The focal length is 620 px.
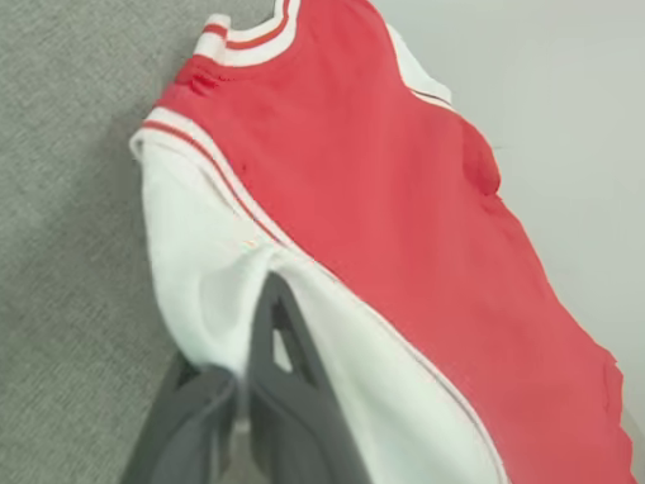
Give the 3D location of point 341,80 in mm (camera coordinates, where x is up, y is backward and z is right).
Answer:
(85, -331, 9)

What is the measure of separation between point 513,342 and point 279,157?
0.191 m

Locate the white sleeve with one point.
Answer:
(208,224)

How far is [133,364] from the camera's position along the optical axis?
0.547 feet

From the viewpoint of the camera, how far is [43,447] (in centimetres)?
14.3

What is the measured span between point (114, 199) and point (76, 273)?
0.028 m

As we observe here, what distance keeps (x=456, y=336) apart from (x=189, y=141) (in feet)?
0.586

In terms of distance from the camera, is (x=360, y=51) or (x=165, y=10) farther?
(x=360, y=51)

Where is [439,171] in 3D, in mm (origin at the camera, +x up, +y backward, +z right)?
(41, -374, 67)

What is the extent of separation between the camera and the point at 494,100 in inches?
26.68

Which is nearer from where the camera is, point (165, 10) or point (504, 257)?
point (165, 10)

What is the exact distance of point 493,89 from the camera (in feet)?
2.198

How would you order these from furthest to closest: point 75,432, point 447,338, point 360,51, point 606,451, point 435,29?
point 435,29 > point 606,451 > point 360,51 > point 447,338 > point 75,432

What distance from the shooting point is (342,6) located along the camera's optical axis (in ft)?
1.225

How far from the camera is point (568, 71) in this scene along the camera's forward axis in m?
0.650

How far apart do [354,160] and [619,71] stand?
17.99 inches

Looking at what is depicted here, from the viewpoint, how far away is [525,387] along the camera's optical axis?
354 mm

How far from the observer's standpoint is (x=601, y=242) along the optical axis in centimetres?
75.2
